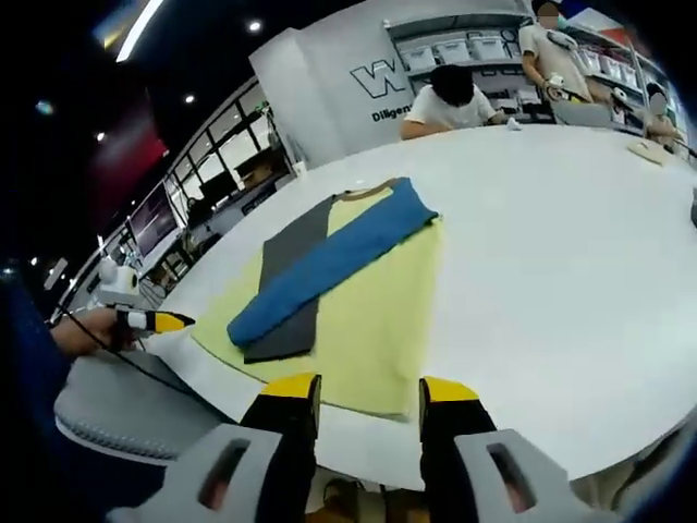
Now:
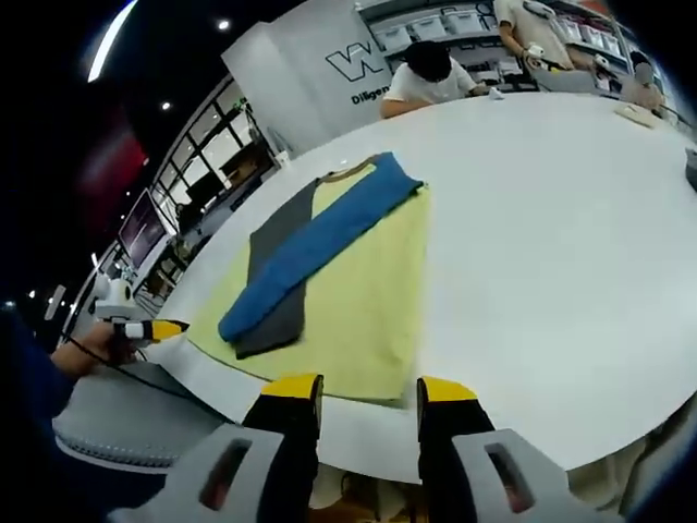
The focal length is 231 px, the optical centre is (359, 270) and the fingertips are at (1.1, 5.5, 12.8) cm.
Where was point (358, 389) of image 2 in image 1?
[364, 402]
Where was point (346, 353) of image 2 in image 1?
[354, 368]
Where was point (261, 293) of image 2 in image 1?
[273, 303]
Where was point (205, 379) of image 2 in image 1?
[209, 379]
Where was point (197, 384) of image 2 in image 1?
[200, 382]
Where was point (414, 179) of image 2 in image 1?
[429, 209]
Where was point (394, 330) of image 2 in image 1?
[402, 352]
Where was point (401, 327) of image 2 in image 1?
[408, 349]
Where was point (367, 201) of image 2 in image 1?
[383, 225]
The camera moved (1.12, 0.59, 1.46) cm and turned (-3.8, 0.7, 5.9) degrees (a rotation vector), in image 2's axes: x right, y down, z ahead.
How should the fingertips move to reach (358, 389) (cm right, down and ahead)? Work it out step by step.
Same point in image 1: (364, 402)
Lens distortion: too large to triangulate
Depth ≈ 13.4 cm
Right of the camera ≈ -0.1 cm
Down from the camera ≈ 7.6 cm
From the fingertips = (right, down, depth) - fingertips = (-0.1, 7.6, 13.4) - (1.1, 5.5, 12.8) = (-1.2, 2.1, 0.6) cm
Would closing now pinch that exact spot? no
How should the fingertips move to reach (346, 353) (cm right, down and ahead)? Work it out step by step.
Same point in image 1: (354, 368)
Lens distortion: too large to triangulate
Depth ≈ 15.8 cm
Right of the camera ≈ -0.9 cm
Down from the camera ≈ 6.0 cm
From the fingertips = (right, down, depth) - fingertips = (-0.9, 6.0, 15.8) - (1.1, 5.5, 12.8) = (-2.0, 0.5, 3.0) cm
Would closing now pinch that exact spot? no
